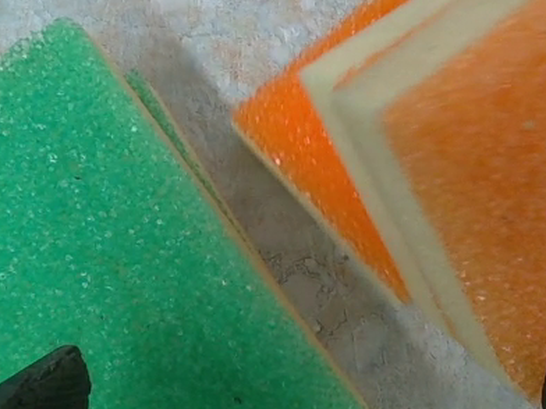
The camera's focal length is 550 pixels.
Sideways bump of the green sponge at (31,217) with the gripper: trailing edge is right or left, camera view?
right
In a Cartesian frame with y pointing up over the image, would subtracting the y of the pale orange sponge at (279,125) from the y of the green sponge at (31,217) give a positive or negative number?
negative
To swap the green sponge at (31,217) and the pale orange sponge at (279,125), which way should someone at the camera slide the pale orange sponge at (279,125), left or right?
left
